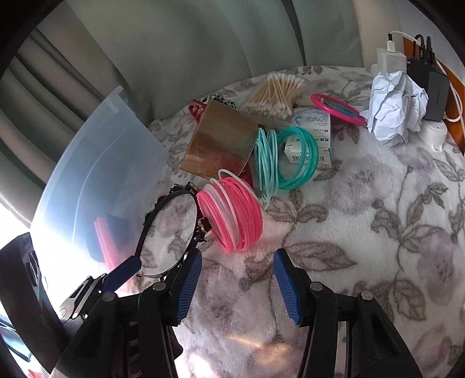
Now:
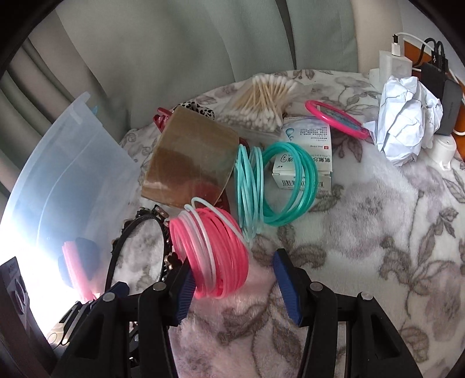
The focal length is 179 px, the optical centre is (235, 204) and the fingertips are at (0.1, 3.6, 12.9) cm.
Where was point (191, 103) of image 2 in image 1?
[217, 96]
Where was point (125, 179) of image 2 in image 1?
[153, 163]
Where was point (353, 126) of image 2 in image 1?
[352, 114]
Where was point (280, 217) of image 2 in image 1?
[290, 182]
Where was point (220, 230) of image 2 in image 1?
[241, 197]
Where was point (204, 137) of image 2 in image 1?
[231, 123]
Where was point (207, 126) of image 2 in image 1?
[233, 115]
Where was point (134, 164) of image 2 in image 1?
[163, 149]
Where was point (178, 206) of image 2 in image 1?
[210, 176]
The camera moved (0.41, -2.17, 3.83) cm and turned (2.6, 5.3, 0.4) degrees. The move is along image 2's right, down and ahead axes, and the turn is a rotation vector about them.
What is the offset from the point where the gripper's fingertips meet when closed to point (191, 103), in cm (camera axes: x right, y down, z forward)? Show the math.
Same point in image 1: (217, 96)
Lens distortion: too large to triangulate
Depth by eye ≈ 17.4 cm
Right of the camera ≈ -4.9 cm
Down from the camera ≈ -11.5 cm
From the fingertips = (right, down, depth) − fingertips = (-4.9, -11.5, 17.4) − (0.1, 3.6, 12.9) = (-5.0, -15.1, 4.5) cm
Between the fingers? no
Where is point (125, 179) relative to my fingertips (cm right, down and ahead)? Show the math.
Same point in image 1: (153, 163)
Lens distortion: too large to triangulate
Depth by eye ≈ 22.7 cm
Right of the camera ≈ -16.4 cm
Down from the camera ≈ -3.7 cm
From the fingertips = (right, down, depth) − fingertips = (-16.4, -3.7, 22.7) − (0.1, 3.6, 12.9) = (-16.5, -7.3, 9.8) cm
Between the fingers? no
